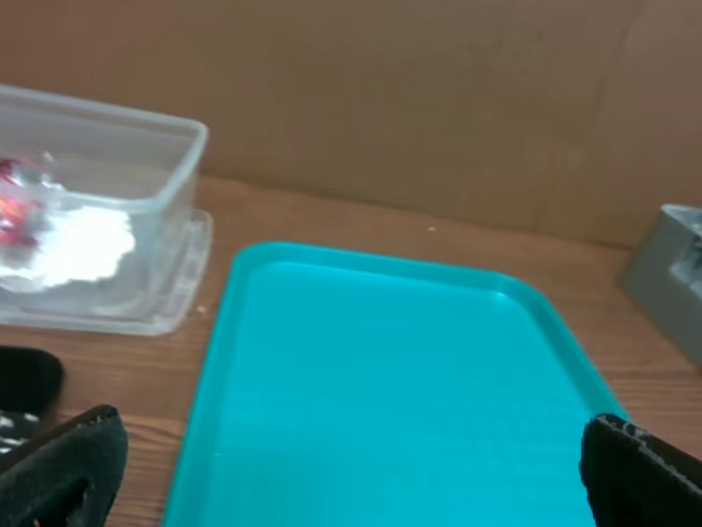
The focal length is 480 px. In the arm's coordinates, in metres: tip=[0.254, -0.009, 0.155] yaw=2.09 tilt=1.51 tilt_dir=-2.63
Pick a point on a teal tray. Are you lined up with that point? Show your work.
Teal tray: pixel (402, 392)
Going straight down, the gripper lands: below the picture
Offset right in the picture ≈ 0.070 m
Offset up in the picture ≈ 0.187 m
Picture right, in the arm's axes = (cos(yaw), sin(yaw)) = (cos(2.09), sin(2.09)) = (-0.496, 0.868)
Picture up, in the arm's axes = (-sin(yaw), cos(yaw)) = (-0.868, -0.496)
Move = offset right · picture right + offset up · picture up = 0.070 · (-0.496, 0.868) + 0.187 · (-0.868, -0.496) = (-0.197, -0.032) m
Goal = tip + move = (0.254, -0.009) + (-0.197, -0.032) = (0.057, -0.041) m
Distance to move = √((-0.197)² + (-0.032)²) = 0.200 m
Lined up (within 0.02 m)? 0.200 ≥ 0.02, so no
